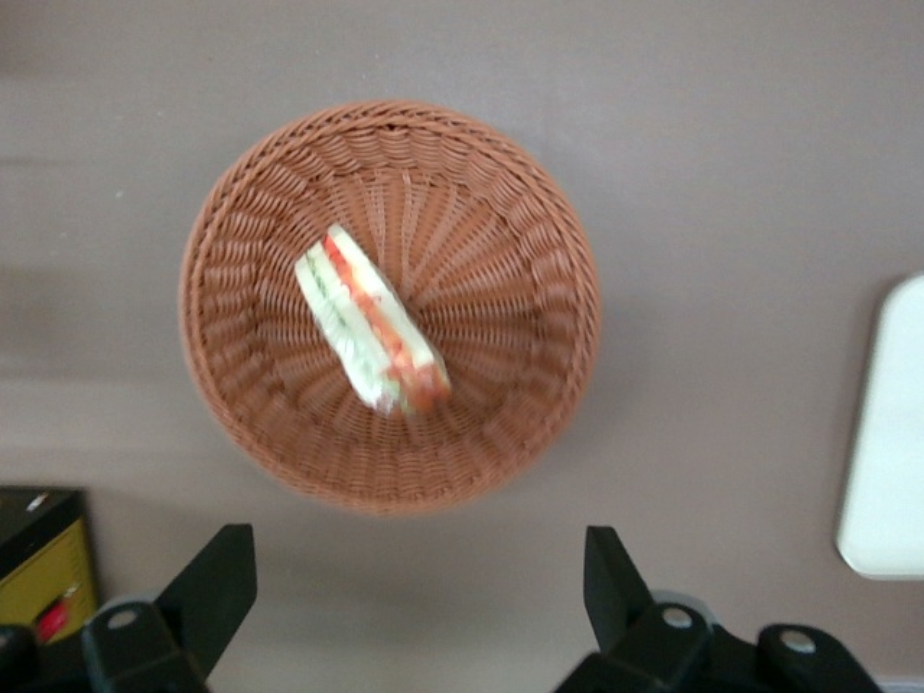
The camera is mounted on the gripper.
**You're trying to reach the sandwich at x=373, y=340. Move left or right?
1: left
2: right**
1

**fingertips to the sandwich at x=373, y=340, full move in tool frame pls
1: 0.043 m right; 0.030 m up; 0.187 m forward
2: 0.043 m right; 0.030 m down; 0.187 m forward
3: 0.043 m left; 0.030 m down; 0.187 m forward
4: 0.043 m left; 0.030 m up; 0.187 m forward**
4

